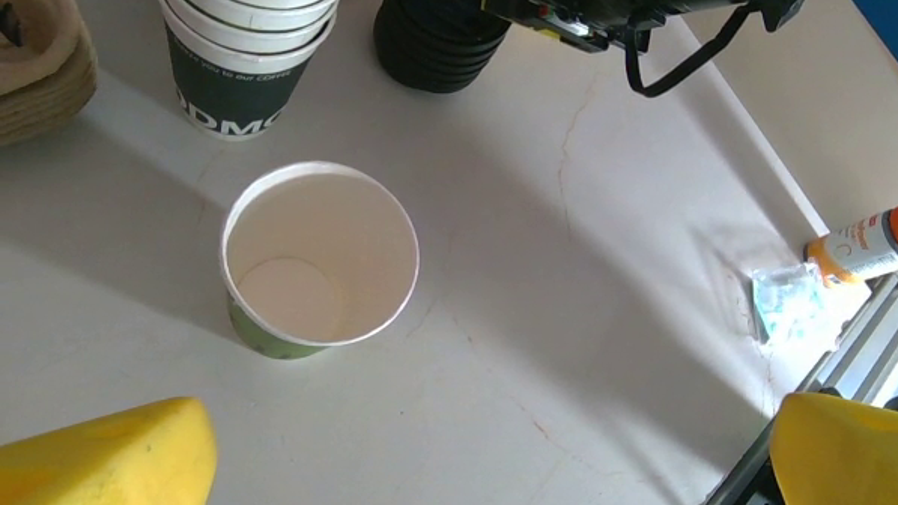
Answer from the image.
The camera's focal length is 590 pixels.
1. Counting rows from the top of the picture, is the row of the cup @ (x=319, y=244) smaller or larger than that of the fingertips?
smaller
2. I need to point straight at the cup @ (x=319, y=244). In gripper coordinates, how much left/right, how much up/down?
9.5 cm left and 9.1 cm down
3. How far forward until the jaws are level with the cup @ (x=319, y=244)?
22.1 cm
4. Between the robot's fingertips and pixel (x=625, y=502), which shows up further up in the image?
the robot's fingertips
